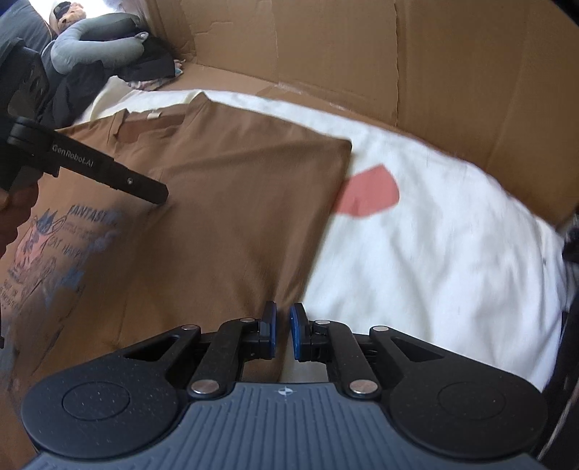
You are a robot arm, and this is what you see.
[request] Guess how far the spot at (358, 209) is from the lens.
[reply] Around 209 mm.
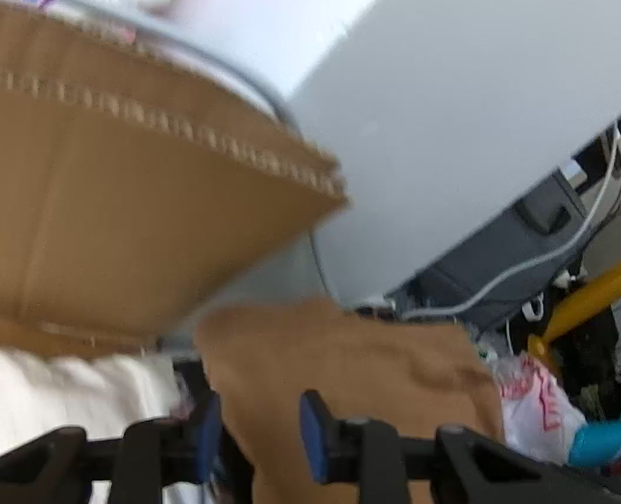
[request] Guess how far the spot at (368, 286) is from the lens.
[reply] Around 362 mm.
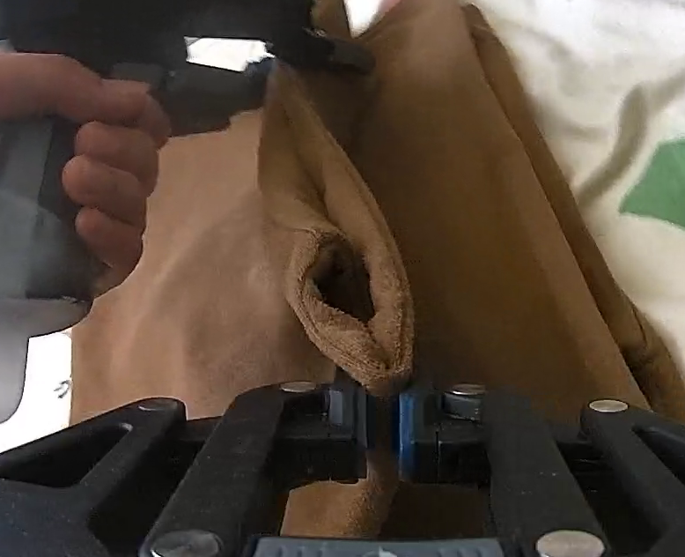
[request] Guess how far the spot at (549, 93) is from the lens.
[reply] Around 272 mm.
